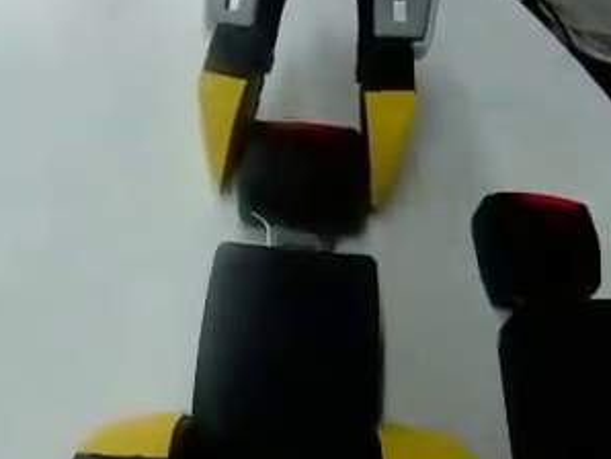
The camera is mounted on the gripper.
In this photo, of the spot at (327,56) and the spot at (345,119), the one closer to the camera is the spot at (345,119).
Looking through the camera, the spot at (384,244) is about 0.181 m away.
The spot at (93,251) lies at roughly 0.163 m from the camera.
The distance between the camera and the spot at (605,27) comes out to 0.674 m.
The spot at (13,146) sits 0.201 m from the camera.
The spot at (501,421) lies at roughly 0.134 m from the camera.
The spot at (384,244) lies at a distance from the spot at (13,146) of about 0.204 m.
